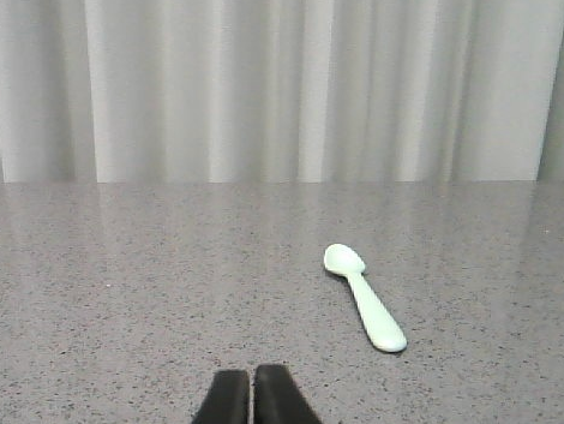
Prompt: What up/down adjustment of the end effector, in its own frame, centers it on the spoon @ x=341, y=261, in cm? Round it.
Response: down: 11 centimetres

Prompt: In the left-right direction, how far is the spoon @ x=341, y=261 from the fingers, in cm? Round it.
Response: right: 8 centimetres

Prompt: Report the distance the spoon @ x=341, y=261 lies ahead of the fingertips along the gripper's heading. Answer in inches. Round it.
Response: roughly 14 inches

